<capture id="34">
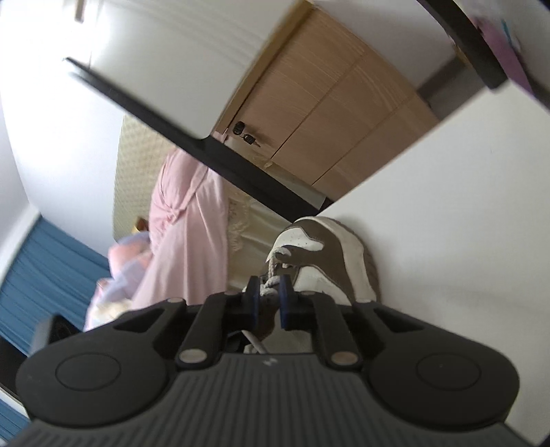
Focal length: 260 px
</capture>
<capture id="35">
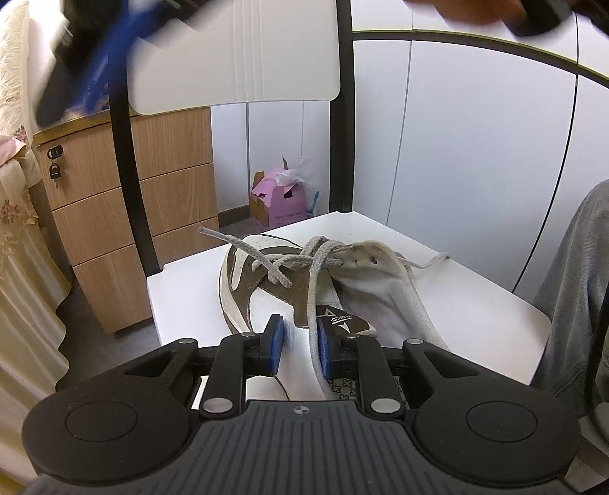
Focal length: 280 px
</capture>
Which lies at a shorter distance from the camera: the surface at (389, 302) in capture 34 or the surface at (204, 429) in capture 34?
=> the surface at (204, 429) in capture 34
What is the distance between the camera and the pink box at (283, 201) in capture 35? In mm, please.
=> 852 millimeters
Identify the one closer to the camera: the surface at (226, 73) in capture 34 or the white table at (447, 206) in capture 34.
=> the white table at (447, 206) in capture 34
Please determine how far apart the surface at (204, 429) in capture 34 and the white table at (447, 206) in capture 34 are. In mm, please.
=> 206 millimeters
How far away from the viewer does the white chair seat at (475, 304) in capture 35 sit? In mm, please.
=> 280 millimeters
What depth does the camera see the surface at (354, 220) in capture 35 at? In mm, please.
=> 445 millimeters
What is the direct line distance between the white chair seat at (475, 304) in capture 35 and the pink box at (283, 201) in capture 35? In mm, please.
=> 661 millimeters
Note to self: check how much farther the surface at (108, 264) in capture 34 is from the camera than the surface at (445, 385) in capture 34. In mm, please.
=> 2725 millimeters
